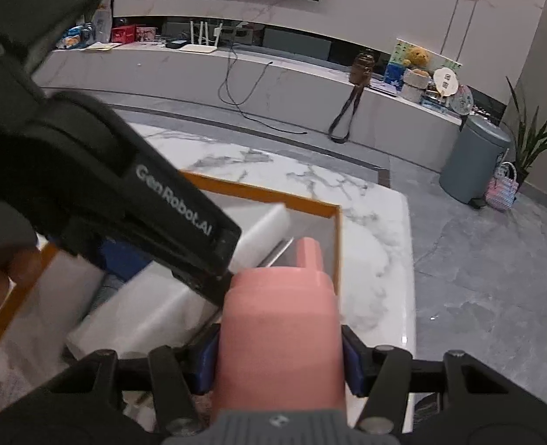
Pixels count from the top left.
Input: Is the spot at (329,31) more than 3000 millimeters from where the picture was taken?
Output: no
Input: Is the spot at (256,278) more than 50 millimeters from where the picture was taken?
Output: yes
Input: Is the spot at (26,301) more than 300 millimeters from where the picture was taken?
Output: no
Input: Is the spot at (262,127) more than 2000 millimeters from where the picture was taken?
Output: no
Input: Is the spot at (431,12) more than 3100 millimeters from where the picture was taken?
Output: no
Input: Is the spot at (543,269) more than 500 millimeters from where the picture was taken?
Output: yes
